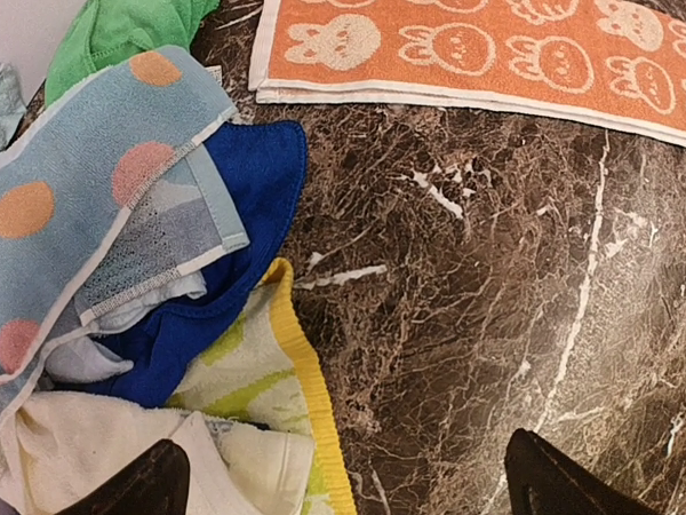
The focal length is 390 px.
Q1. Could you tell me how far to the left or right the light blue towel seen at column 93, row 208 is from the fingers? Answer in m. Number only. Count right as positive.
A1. -0.144

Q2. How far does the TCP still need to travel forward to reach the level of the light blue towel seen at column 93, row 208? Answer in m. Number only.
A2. 0.124

